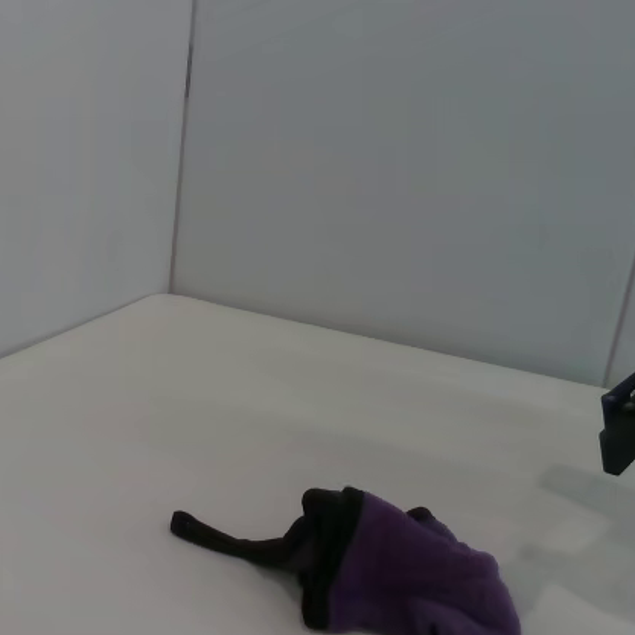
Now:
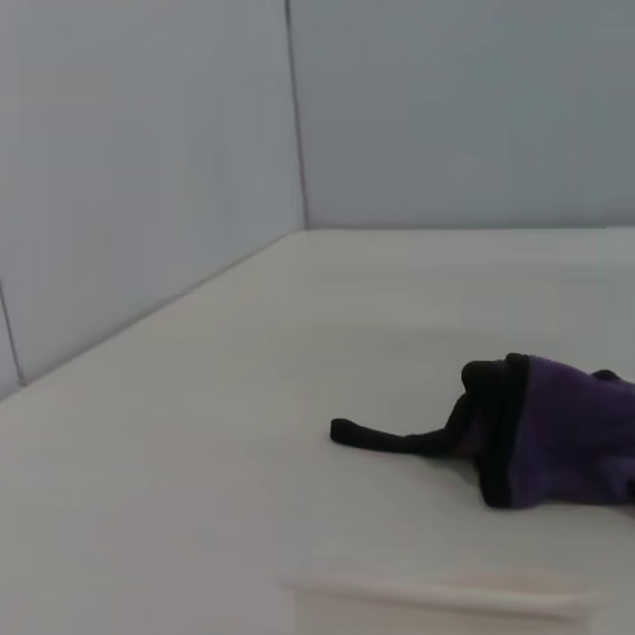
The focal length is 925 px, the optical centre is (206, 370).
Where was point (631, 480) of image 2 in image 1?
[433, 623]
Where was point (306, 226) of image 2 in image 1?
[170, 290]
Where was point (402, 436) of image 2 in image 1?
[237, 539]
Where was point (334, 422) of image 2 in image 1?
[175, 514]
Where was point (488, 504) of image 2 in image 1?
[306, 624]
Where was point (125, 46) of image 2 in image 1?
[31, 94]
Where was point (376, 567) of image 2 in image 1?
out of view
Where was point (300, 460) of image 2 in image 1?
[139, 549]
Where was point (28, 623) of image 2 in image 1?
out of view
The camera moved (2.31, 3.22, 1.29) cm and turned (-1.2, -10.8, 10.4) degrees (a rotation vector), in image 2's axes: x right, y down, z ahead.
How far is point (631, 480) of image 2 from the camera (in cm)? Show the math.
In image 1: (433, 623)
Lens distortion: small
With the camera's turn undone = (433, 623) rotated by (1.2, 10.8, -10.4) degrees = (671, 555)
Parallax in y = 555 - 480 = 75 px
Pixels from centre = 555 - 370 = 185 px
Depth = (focal length · move down - pixels from centre · move ahead) / parallax = (925 · 3.22 - 185 · 1.29) / 75 = (2978.5 - 238.65) / 75 = 2739.85 / 75 = 36.5 cm
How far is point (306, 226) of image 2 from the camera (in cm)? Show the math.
In image 1: (170, 290)
Lens distortion: small
With the camera's turn undone = (170, 290) rotated by (1.2, 10.8, -10.4) degrees = (329, 262)
Parallax in y = 262 - 226 = 36 px
Pixels from centre = 262 - 370 = -108 px
Depth = (focal length · move down - pixels from centre · move ahead) / parallax = (925 · 3.22 - (-108) · 1.29) / 36 = (2978.5 - (-139.32)) / 36 = 3117.82 / 36 = 86.6 cm
